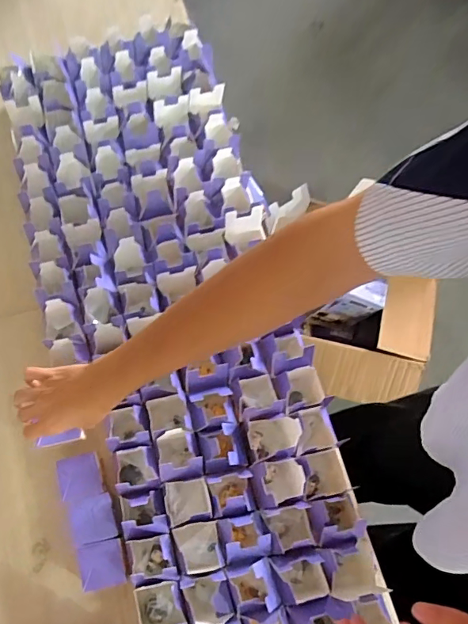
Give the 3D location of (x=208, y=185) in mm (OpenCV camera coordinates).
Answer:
(-54, -177, 748)

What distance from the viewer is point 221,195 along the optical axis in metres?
0.784

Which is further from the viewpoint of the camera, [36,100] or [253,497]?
[36,100]

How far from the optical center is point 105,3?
1118 mm

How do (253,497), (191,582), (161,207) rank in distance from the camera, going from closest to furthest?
1. (191,582)
2. (253,497)
3. (161,207)

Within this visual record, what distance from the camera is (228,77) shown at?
218.9 cm

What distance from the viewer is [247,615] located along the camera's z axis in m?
0.505

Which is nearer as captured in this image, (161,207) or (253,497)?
(253,497)

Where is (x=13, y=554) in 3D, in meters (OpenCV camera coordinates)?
(-0.317, 0.351, 0.535)

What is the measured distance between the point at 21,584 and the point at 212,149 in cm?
72.8

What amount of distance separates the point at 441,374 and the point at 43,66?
1121mm

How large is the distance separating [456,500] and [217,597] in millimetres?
298

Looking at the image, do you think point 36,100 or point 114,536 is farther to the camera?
point 36,100

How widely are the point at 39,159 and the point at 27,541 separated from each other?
0.598 m

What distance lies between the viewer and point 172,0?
1.071 meters

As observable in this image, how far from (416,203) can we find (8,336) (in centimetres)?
62.5

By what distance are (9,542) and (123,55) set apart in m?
0.829

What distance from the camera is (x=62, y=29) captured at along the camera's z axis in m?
0.998

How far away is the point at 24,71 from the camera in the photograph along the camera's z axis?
83.4cm

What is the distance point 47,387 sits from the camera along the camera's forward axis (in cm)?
48.2

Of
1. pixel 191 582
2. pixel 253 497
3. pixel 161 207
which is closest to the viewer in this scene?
pixel 191 582

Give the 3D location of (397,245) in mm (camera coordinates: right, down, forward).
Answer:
(92, -32, 312)

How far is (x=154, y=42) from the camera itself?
881 millimetres
